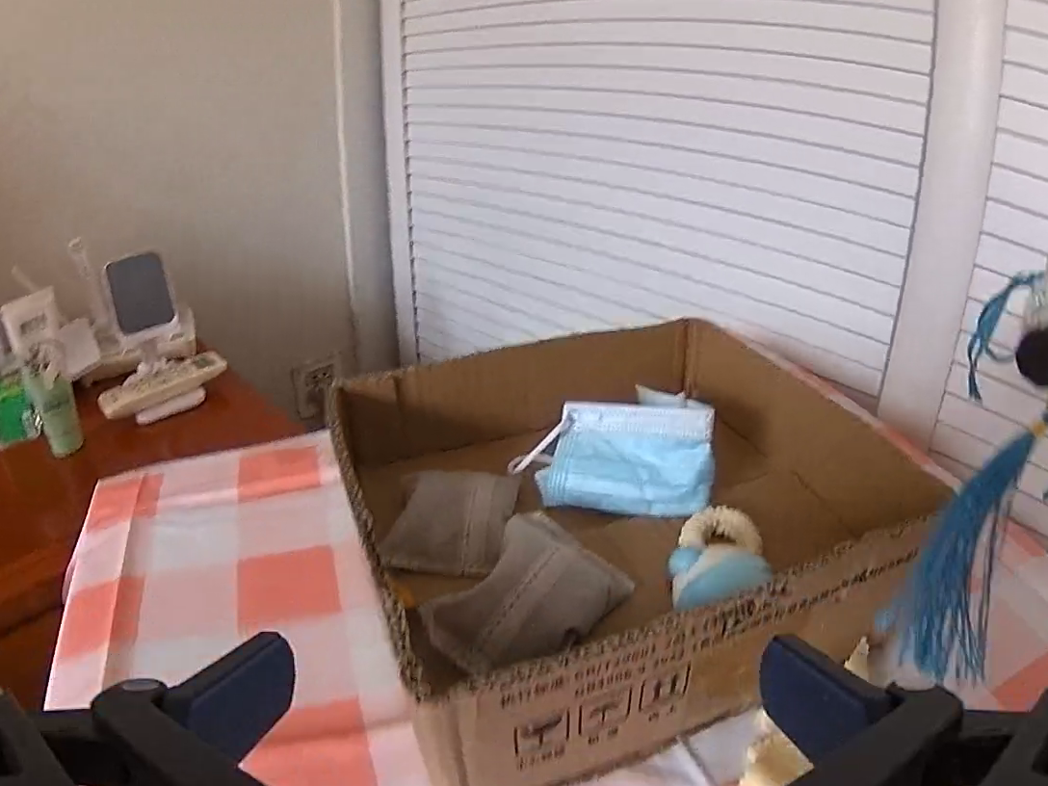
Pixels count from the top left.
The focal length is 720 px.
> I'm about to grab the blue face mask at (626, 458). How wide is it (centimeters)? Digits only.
5.9
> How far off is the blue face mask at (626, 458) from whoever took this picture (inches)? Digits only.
14.9
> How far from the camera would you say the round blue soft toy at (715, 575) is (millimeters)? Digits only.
282
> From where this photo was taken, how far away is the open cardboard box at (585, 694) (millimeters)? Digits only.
233
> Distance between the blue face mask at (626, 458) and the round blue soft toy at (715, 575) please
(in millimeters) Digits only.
111
